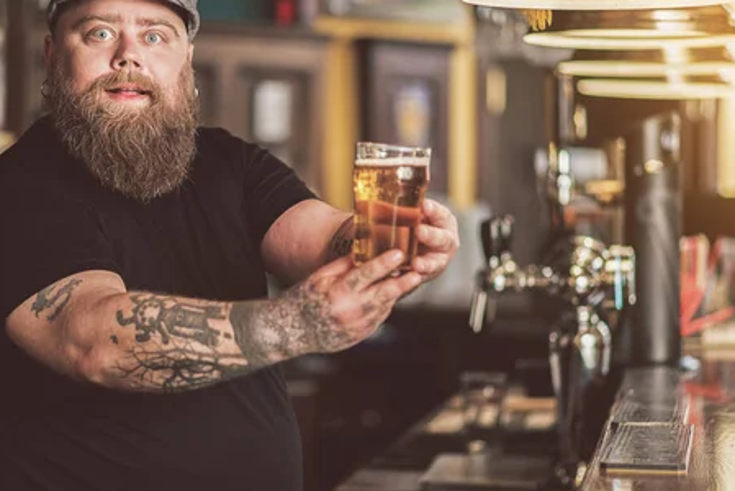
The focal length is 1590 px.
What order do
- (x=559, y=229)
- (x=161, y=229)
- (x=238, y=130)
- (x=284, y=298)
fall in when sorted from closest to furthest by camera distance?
1. (x=284, y=298)
2. (x=161, y=229)
3. (x=559, y=229)
4. (x=238, y=130)

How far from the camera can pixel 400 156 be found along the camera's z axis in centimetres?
206

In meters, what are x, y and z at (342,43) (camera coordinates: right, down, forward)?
(-0.16, -1.30, 10.22)

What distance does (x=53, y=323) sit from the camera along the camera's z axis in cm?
224

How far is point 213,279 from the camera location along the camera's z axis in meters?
2.57

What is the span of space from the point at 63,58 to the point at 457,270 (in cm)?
693

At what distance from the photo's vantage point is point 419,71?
33.9ft

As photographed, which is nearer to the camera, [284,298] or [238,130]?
[284,298]

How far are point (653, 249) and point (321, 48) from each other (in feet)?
20.2

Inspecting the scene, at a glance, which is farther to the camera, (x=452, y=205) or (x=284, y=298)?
(x=452, y=205)

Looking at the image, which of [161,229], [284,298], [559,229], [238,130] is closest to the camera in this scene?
[284,298]

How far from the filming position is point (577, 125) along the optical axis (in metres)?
3.73

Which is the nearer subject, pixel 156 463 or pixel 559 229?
pixel 156 463

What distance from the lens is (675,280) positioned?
3.82m

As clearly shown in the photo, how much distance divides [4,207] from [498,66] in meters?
8.93

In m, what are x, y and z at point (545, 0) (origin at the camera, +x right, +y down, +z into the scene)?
(0.29, -0.40, 2.61)

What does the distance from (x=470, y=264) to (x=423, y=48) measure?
1.66 metres

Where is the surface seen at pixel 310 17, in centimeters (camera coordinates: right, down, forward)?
(-35, -140, 976)

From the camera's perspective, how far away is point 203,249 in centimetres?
257

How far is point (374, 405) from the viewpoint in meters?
7.33

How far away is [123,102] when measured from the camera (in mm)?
2591

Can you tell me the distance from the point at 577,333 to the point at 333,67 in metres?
7.23

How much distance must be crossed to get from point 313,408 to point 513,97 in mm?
5421
